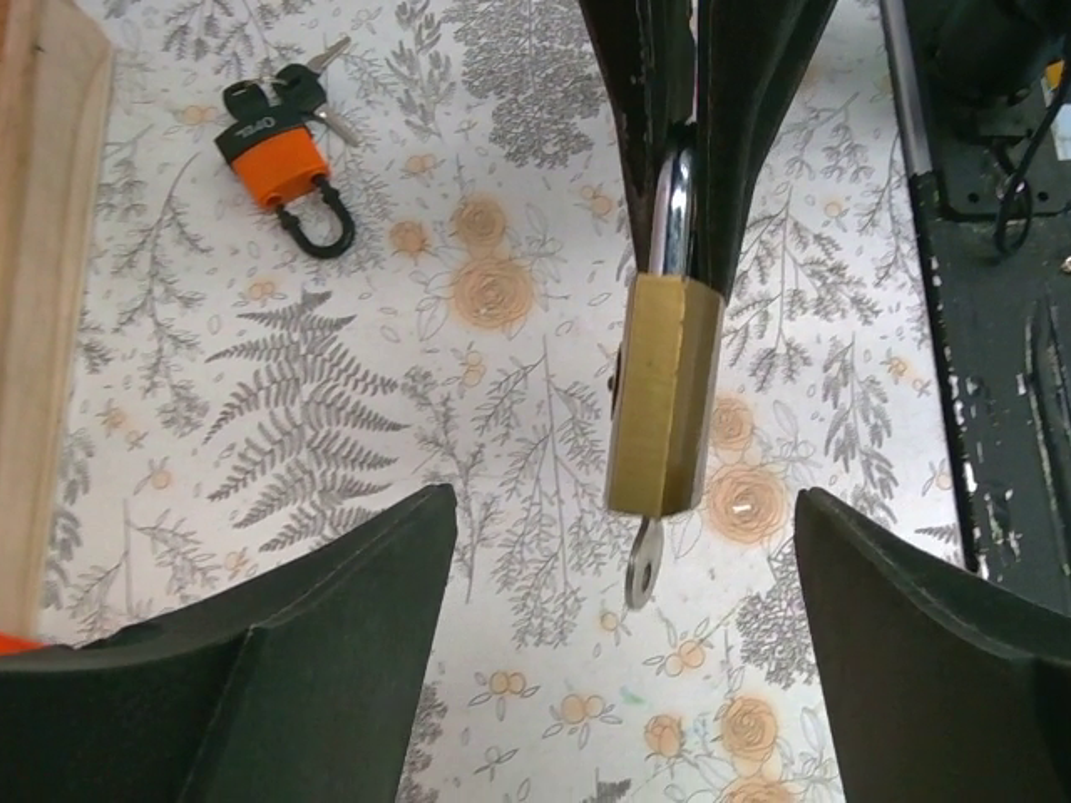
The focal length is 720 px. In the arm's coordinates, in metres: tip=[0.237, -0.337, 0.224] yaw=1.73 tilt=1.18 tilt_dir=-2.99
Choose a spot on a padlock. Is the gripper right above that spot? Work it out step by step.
Padlock: pixel (665, 393)
Spot straight below the gripper: (625, 499)
Gap right in the picture ≈ 0.006 m
Gap up in the picture ≈ 0.010 m
Picture right, in the arm's axes = (cos(yaw), sin(yaw)) = (cos(1.73), sin(1.73)) = (-0.159, 0.987)
Picture up, in the arm's axes = (-sin(yaw), cos(yaw)) = (-0.987, -0.159)
Move = gap right × picture right + gap up × picture up = 0.006 × (-0.159, 0.987) + 0.010 × (-0.987, -0.159) = (-0.011, 0.004) m
Target = tip + move = (0.237, -0.337) + (-0.011, 0.004) = (0.226, -0.333) m
Length of the move = √((-0.011)² + 0.004²) = 0.012 m
Lined up (within 0.02 m)? 0.012 < 0.02, so yes
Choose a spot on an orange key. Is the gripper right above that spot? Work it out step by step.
Orange key: pixel (280, 164)
Spot straight below the gripper: (625, 499)
Gap right in the picture ≈ -0.181 m
Gap up in the picture ≈ 0.208 m
Picture right, in the arm's axes = (cos(yaw), sin(yaw)) = (cos(1.73), sin(1.73)) = (-0.159, 0.987)
Picture up, in the arm's axes = (-sin(yaw), cos(yaw)) = (-0.987, -0.159)
Move = gap right × picture right + gap up × picture up = -0.181 × (-0.159, 0.987) + 0.208 × (-0.987, -0.159) = (-0.177, -0.212) m
Target = tip + move = (0.237, -0.337) + (-0.177, -0.212) = (0.060, -0.549) m
Length of the move = √((-0.177)² + (-0.212)²) = 0.276 m
Lined up (within 0.02 m)? 0.276 ≥ 0.02, so no
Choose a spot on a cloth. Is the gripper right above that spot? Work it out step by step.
Cloth: pixel (427, 385)
Spot straight below the gripper: (625, 499)
Gap right in the picture ≈ -0.101 m
Gap up in the picture ≈ 0.096 m
Picture right, in the arm's axes = (cos(yaw), sin(yaw)) = (cos(1.73), sin(1.73)) = (-0.159, 0.987)
Picture up, in the arm's axes = (-sin(yaw), cos(yaw)) = (-0.987, -0.159)
Move = gap right × picture right + gap up × picture up = -0.101 × (-0.159, 0.987) + 0.096 × (-0.987, -0.159) = (-0.079, -0.115) m
Target = tip + move = (0.237, -0.337) + (-0.079, -0.115) = (0.158, -0.452) m
Length of the move = √((-0.079)² + (-0.115)²) = 0.140 m
Lined up (within 0.02 m)? 0.140 ≥ 0.02, so no
